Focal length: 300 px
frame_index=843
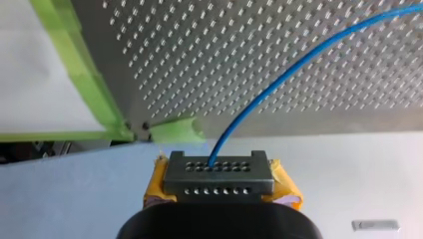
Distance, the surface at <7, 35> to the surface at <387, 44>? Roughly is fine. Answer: Roughly 44 centimeters.
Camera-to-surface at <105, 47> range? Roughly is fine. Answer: 36 centimeters, roughly.
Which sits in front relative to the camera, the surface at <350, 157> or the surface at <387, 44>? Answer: Should be the surface at <387, 44>.
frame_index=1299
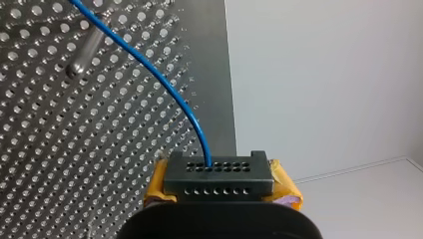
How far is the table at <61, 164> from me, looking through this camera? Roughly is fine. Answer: It's roughly 39 centimeters from the lens.
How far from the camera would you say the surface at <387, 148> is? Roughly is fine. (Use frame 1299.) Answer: Estimated at 144 centimeters.
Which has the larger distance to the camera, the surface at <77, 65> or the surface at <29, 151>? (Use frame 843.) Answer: The surface at <29, 151> lies farther out.
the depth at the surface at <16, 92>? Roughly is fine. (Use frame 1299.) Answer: It's about 34 centimeters away.
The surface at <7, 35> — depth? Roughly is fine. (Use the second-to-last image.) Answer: 35 centimeters from the camera.
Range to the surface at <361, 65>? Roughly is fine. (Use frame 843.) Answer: About 37 centimeters.
